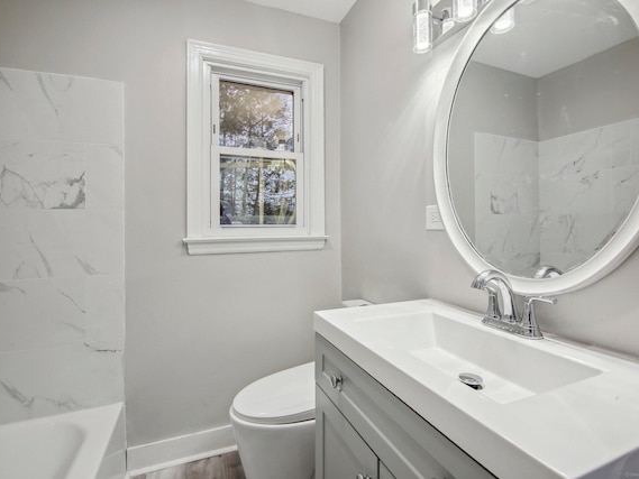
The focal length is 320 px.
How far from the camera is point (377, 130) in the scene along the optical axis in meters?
1.63

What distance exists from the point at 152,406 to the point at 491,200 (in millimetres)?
1833

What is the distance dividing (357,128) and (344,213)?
1.67 feet

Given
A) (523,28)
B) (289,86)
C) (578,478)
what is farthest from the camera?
(289,86)

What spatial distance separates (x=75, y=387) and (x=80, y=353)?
0.16 metres

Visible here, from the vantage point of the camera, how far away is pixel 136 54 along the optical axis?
5.35 feet

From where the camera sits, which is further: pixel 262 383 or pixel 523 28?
pixel 262 383

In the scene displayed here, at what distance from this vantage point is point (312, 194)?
1973 millimetres

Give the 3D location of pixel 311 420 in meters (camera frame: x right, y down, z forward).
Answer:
(-0.03, 0.71, 1.26)

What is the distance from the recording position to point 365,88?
1.75 m

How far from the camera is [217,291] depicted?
1782 mm

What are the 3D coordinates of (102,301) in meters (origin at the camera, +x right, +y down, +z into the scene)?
(-1.05, 0.30, 1.58)

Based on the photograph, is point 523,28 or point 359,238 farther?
point 359,238

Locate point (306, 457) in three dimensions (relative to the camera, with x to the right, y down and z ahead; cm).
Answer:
(-5, 87, 128)

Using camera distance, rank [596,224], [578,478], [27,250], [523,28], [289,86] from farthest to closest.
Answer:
[289,86]
[27,250]
[523,28]
[596,224]
[578,478]

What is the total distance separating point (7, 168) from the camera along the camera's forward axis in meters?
1.45

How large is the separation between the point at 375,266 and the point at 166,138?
4.17 feet

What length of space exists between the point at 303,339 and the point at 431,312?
1.07 meters

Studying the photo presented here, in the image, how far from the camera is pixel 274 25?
6.16 feet

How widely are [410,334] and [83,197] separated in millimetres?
1591

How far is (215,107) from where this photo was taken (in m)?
1.83

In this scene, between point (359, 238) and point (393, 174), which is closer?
point (393, 174)

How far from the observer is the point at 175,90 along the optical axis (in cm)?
169
